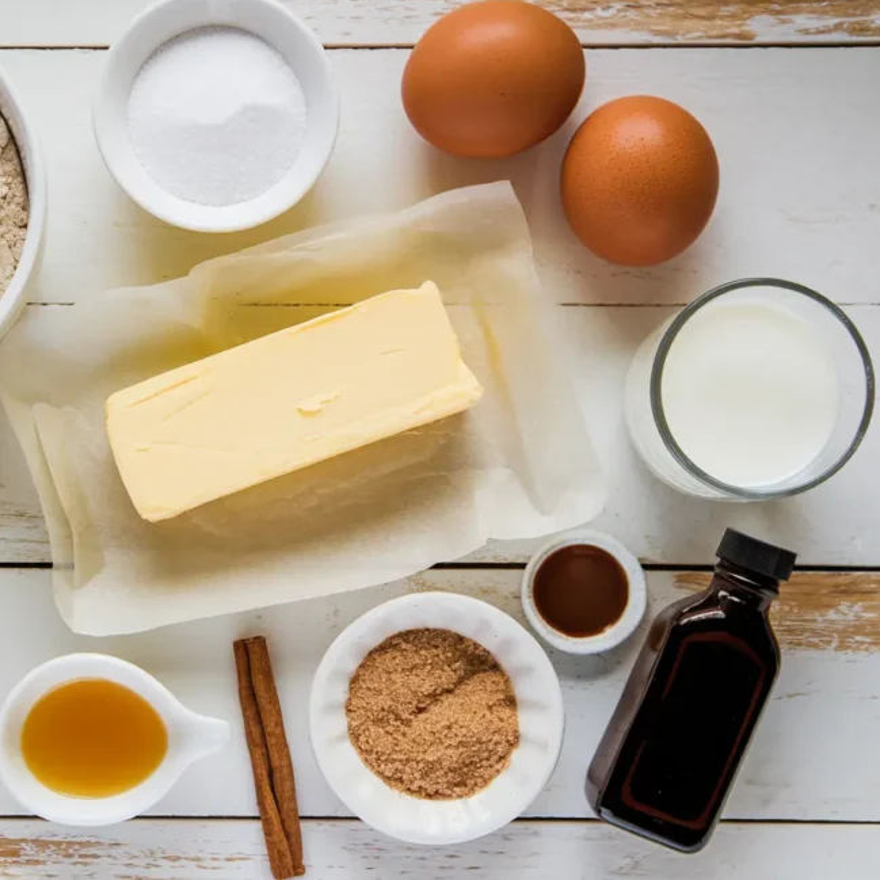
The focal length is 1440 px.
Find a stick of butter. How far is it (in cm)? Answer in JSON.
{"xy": [289, 402], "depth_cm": 43.4}
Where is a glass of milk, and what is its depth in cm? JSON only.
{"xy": [751, 393], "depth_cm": 44.4}
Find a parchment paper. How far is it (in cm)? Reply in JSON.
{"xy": [324, 499], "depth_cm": 46.1}
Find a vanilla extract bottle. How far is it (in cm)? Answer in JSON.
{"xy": [693, 701], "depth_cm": 43.3}
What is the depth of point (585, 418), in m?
0.47
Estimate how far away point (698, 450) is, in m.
0.44
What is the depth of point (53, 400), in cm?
46.2
